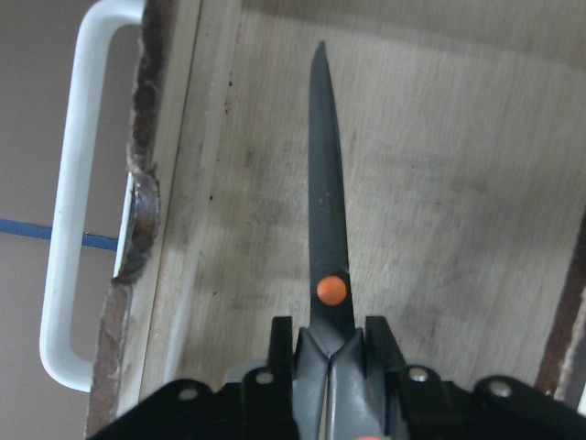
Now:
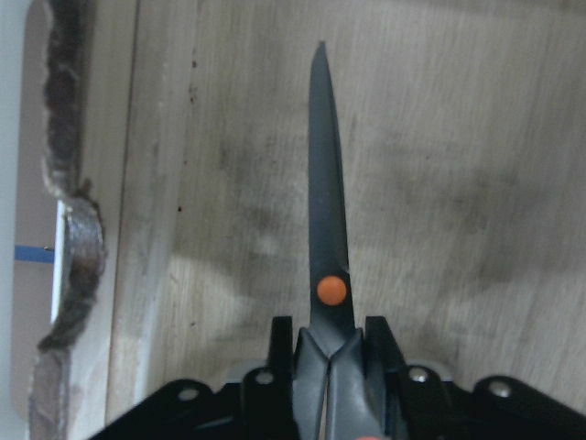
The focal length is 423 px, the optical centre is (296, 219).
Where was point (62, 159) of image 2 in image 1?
[141, 146]
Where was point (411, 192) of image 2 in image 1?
[399, 194]
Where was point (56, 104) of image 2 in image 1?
[140, 108]
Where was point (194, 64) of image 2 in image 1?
[230, 84]
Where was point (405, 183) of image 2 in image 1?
[394, 186]
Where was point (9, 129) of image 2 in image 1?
[90, 126]
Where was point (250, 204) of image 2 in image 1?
[267, 197]
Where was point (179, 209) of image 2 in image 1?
[211, 198]
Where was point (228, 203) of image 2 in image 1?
[250, 195]
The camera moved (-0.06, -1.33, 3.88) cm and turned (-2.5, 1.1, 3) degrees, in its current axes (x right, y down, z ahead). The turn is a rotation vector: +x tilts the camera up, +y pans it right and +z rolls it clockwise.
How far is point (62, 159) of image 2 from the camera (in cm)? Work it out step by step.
Match in image 1: (141, 146)
Lens distortion: small
Without the rotation = (141, 146) rotated by (2.5, -1.1, -3) degrees = (126, 135)
Parallax in x = 126 - 62 = 64 px
Pixels from centre = 126 - 296 = -170 px
Depth = (focal length * move right - pixels from centre * move ahead) / parallax = (423 * (-0.06) - (-170) * 3.88) / 64 = (-25.38 - (-659.6)) / 64 = 634.22 / 64 = 9.9 cm
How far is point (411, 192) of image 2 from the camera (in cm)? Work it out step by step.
Match in image 1: (399, 194)
Lens distortion: small
Without the rotation = (399, 194) rotated by (2.5, -1.1, -3) degrees = (389, 170)
Parallax in x = 389 - 411 = -22 px
Pixels from centre = 389 - 296 = 93 px
Depth = (focal length * move right - pixels from centre * move ahead) / parallax = (423 * (-0.06) - 93 * 3.88) / (-22) = (-25.38 - 360.84) / (-22) = -386.22 / (-22) = 17.6 cm
